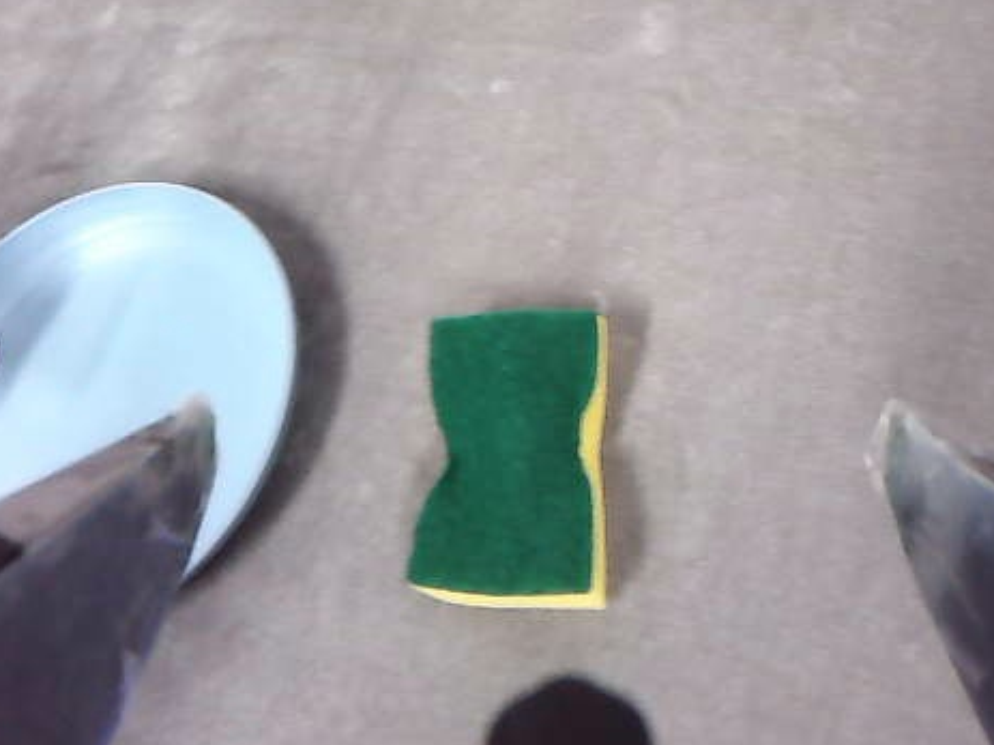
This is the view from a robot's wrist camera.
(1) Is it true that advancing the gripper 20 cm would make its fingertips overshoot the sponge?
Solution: yep
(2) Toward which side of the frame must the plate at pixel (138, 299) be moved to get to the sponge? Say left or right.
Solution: right
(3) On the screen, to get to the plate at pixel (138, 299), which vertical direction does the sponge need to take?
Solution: up
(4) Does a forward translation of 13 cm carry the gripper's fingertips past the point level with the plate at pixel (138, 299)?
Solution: nope
